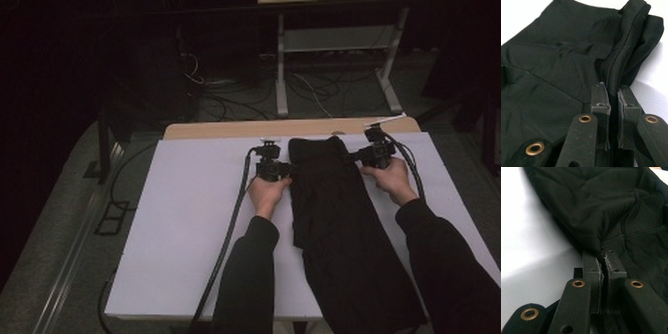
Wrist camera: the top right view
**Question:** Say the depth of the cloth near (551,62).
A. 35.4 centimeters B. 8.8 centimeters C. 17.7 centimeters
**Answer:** C

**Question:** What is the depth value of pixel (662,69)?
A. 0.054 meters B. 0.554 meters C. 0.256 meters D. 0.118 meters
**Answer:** D

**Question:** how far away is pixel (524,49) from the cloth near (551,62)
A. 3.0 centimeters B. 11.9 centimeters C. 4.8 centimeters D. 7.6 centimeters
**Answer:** C

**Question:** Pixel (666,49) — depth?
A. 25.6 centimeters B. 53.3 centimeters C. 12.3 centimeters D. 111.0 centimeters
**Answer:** C

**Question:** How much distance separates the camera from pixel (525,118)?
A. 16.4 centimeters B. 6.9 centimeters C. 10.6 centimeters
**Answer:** A

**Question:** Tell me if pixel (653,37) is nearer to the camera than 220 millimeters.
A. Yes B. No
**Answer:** A

